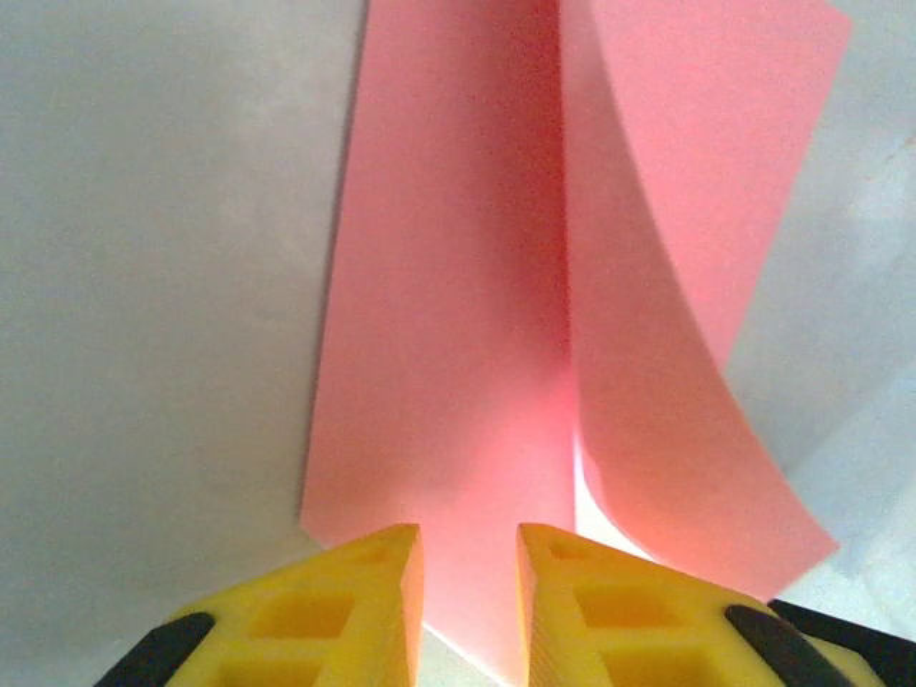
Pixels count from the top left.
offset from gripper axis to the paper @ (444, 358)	4mm left; 29mm up
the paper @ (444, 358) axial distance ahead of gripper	13mm
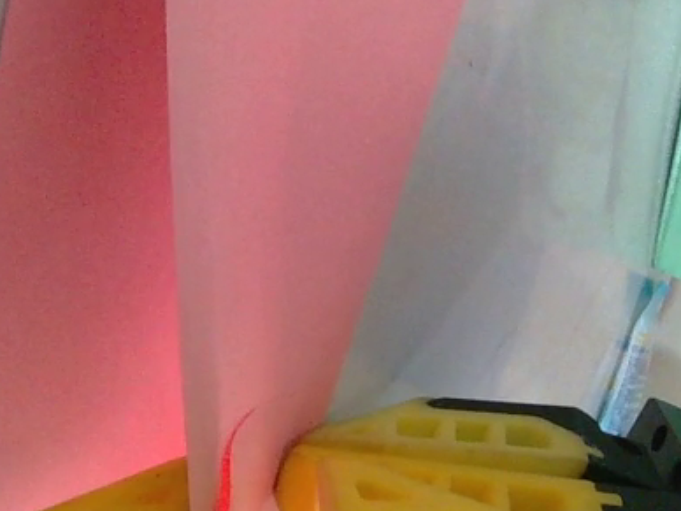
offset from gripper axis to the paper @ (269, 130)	1mm right; 38mm up
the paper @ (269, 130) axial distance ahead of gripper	42mm
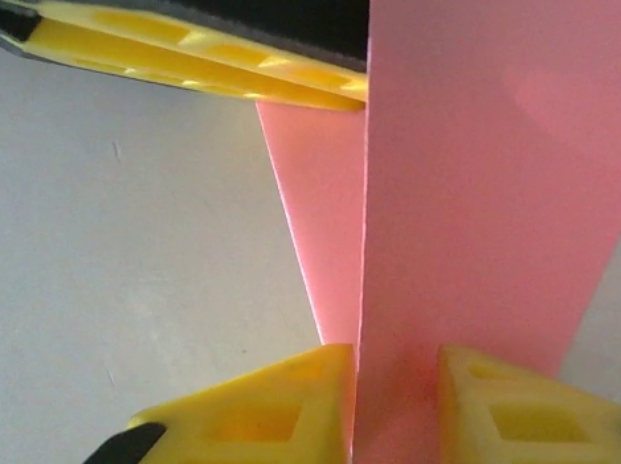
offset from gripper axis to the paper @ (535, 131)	26mm right; 37mm up
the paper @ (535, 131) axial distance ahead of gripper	24mm
